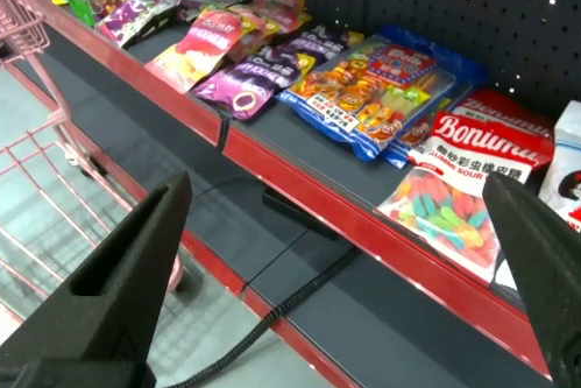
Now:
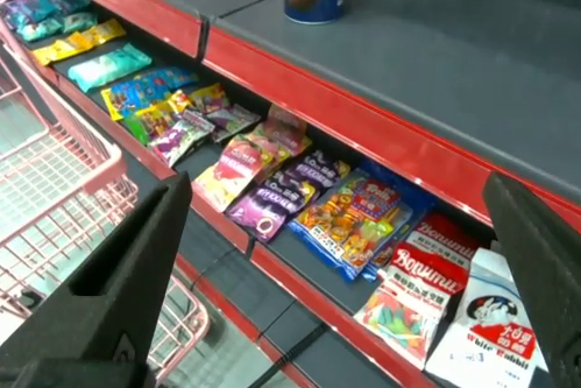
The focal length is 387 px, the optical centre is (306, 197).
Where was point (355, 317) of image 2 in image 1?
[379, 210]
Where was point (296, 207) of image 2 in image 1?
[289, 82]
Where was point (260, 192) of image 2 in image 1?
[239, 67]
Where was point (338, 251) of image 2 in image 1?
[350, 121]
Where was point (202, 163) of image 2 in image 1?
[163, 44]
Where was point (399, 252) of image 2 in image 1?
[443, 120]
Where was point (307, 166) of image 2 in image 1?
[305, 39]
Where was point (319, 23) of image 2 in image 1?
out of view
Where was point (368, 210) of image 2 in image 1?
[392, 75]
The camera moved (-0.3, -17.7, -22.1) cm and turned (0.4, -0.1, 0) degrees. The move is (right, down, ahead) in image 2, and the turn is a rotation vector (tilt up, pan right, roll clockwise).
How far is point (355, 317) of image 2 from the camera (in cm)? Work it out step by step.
Same point in image 1: (379, 210)
Lens distortion: small
Corrected for the turn = (379, 210) rotated by (-0.4, 0.1, 0) degrees = (380, 213)
Shift in y = 213 - 317 = -104 px
Pixels from centre = 213 - 197 = 16 px
Depth = (focal length × move down - pixels from centre × move ahead) / shift = (387 × (-17.7) - 16 × (-22.1)) / (-104) = (-6849.9 - (-353.6)) / (-104) = -6496.3 / (-104) = 62.5 cm
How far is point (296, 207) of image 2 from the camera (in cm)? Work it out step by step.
Same point in image 1: (289, 82)
Lens distortion: small
Corrected for the turn = (289, 82) rotated by (-0.4, 0.1, 0) degrees = (290, 85)
Shift in y = 85 - 207 = -122 px
Pixels from centre = 85 - 197 = -112 px
Depth = (focal length × move down - pixels from centre × move ahead) / shift = (387 × (-17.7) - (-112) × (-22.1)) / (-122) = (-6849.9 - 2475.2) / (-122) = -9325.1 / (-122) = 76.4 cm
